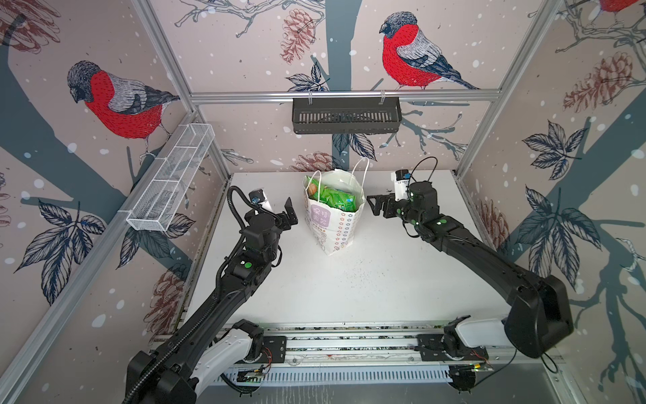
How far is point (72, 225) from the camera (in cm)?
54.0
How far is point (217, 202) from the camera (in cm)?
118.7
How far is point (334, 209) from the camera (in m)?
0.78
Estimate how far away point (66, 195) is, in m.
0.53
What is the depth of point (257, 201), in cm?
62.1
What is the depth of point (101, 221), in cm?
60.7
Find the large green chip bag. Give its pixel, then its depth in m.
(316, 191), 0.845 m
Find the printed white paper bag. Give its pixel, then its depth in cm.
(333, 209), 77.8 cm
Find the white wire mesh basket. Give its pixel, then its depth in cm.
(155, 208), 70.9 cm
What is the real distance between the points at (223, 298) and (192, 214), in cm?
62.9
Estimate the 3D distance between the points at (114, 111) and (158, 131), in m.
0.17
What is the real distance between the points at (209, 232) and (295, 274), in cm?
45.6
